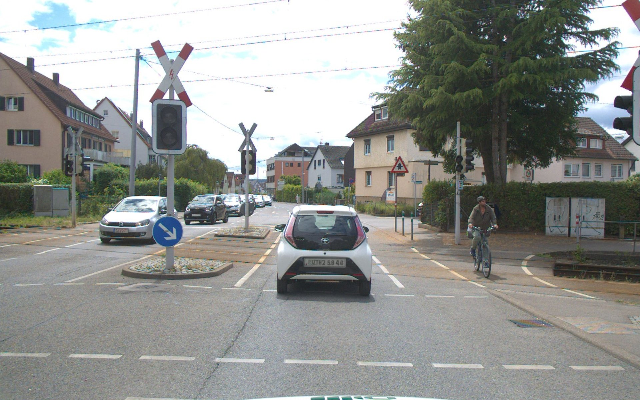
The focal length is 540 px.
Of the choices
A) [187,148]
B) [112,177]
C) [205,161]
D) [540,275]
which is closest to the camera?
[540,275]

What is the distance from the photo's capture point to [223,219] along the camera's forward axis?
98.3 ft

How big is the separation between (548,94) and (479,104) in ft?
11.9

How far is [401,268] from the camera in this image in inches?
512

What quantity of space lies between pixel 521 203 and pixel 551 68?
4.99m

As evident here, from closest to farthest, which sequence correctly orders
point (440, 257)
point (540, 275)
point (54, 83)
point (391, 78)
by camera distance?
point (540, 275) < point (440, 257) < point (391, 78) < point (54, 83)

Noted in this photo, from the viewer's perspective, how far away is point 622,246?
17163 millimetres

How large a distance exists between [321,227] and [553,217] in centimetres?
1437

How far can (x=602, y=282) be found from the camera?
11.4 metres

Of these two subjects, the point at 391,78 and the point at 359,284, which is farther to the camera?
the point at 391,78

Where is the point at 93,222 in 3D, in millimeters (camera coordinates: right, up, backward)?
(-11675, -1230, -27107)

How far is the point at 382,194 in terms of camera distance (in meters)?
47.6

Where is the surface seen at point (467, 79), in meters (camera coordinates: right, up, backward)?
(5.07, 3.99, -19.24)

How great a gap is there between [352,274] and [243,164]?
15582 millimetres

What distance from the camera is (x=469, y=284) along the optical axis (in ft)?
34.8

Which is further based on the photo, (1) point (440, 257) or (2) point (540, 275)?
(1) point (440, 257)

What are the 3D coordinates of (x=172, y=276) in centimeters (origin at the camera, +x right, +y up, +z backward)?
(-289, -144, -1021)

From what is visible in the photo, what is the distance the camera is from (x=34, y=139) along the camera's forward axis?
46.6 meters

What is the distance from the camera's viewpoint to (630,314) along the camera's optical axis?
24.9 ft

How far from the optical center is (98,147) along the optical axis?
58.0 meters

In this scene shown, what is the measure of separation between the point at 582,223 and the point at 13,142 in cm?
4571

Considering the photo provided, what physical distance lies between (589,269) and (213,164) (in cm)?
5526

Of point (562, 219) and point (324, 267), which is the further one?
point (562, 219)
